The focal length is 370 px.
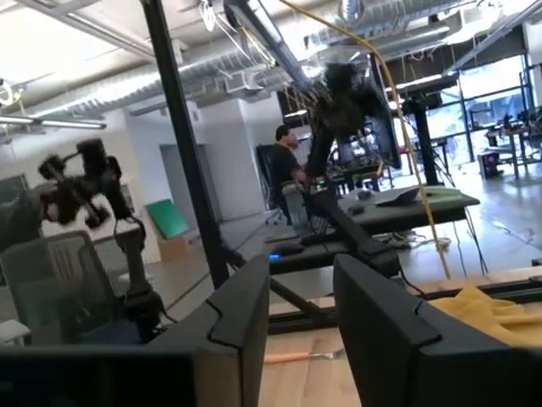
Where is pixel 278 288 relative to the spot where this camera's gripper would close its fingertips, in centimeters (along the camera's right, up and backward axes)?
(0.7, -18.4, -75.9)

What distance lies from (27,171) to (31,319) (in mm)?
3794

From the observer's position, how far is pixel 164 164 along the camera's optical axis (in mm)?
5283

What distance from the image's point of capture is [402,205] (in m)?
1.245

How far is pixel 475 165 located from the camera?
5252 millimetres

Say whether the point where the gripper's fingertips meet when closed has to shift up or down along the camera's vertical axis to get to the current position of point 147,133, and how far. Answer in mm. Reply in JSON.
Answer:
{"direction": "up", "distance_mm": 983}

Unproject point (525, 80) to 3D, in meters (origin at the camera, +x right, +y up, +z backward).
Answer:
(3.592, 1.728, -5.090)

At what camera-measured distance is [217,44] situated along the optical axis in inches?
161.15

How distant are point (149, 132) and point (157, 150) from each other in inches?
10.60

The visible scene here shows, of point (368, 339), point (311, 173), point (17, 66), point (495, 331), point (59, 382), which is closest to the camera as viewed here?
point (59, 382)

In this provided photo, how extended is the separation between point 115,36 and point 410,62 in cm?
388.4

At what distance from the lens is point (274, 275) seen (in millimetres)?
1261

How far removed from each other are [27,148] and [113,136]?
112.1 cm

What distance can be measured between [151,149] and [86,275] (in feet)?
11.276

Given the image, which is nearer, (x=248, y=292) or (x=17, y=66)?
(x=248, y=292)

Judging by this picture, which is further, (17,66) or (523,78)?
(523,78)

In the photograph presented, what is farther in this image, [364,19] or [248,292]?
[364,19]

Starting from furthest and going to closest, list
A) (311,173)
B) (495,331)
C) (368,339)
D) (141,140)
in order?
(141,140), (311,173), (495,331), (368,339)

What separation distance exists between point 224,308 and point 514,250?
3.565 metres

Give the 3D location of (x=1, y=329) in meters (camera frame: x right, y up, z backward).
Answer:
(-1.079, -0.504, -1.444)

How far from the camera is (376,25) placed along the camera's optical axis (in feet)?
12.812

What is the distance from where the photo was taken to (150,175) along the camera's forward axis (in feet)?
16.624

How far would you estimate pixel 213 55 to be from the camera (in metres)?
4.115

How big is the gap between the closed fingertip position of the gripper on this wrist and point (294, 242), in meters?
1.233

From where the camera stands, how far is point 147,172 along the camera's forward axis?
503.7 cm

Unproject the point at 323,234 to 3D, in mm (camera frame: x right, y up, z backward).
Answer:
(195, -116, -1358)

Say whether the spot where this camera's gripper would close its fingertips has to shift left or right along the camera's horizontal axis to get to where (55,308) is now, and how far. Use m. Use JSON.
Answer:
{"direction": "left", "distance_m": 1.097}
